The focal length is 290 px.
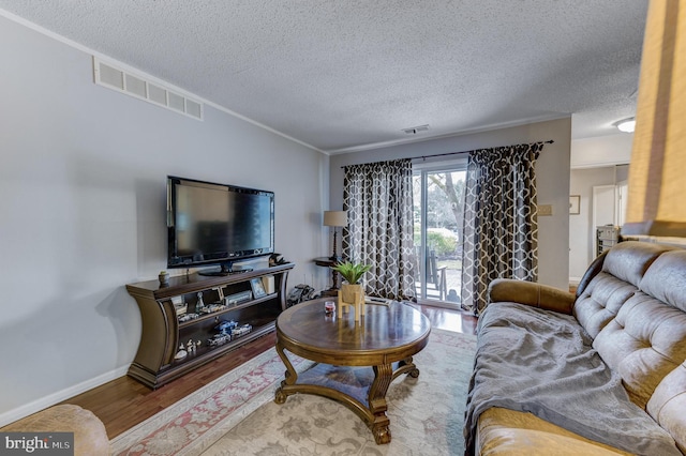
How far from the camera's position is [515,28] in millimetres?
1842

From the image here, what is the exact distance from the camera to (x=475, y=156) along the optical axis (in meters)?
3.67

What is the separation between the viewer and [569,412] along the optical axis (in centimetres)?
110

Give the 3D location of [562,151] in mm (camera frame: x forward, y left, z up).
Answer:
(3248, -2475, 865)

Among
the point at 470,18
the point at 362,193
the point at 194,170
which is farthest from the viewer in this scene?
the point at 362,193

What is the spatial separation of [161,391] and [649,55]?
2.71 m

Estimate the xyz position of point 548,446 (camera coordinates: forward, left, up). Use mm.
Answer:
(857, -611, -653)

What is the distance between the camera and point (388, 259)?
4.28 metres

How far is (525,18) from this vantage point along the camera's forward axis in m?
1.76

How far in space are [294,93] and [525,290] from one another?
2677 mm

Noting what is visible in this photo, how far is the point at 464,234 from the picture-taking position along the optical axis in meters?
3.75

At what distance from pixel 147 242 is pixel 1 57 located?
139 centimetres

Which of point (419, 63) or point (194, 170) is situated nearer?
point (419, 63)

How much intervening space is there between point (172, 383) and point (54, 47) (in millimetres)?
2450

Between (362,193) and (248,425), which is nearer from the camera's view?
(248,425)

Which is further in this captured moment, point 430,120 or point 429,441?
point 430,120

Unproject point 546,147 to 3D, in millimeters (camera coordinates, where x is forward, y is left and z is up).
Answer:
(3330, -2351, 937)

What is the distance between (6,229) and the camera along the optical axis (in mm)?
1729

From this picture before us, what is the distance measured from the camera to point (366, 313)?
2244mm

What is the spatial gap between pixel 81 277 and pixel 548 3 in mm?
3445

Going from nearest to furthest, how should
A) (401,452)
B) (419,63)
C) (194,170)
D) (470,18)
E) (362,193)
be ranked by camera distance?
(401,452) < (470,18) < (419,63) < (194,170) < (362,193)

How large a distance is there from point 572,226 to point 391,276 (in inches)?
146

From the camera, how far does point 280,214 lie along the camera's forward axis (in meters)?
3.83
